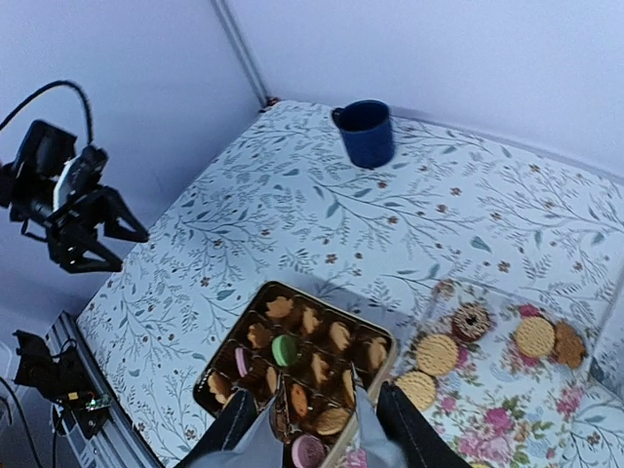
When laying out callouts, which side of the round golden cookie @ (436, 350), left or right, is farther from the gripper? Right
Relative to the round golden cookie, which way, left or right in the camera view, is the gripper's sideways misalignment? Left
